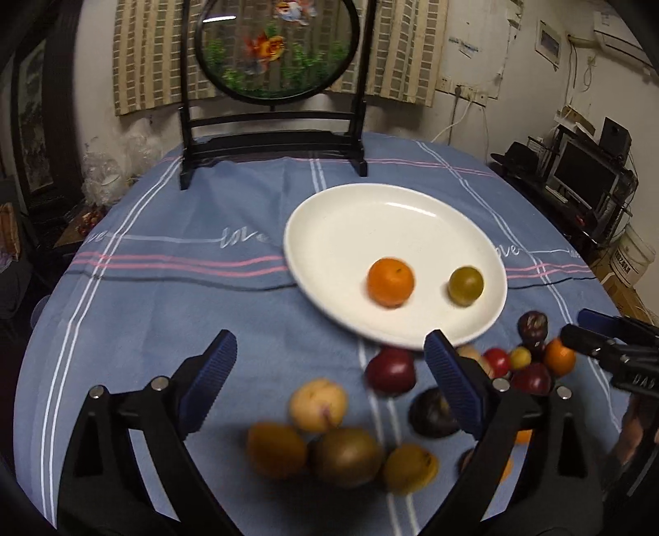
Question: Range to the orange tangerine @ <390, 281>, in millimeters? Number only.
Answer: 218

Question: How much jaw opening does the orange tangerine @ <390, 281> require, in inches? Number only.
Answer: 1.8

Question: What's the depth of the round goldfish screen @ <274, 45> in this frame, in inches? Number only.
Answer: 12.5

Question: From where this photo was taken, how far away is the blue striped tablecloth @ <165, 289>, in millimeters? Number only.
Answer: 218

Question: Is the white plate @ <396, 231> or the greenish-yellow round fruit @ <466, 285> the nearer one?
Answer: greenish-yellow round fruit

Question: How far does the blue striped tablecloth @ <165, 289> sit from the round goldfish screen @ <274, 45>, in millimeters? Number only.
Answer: 425

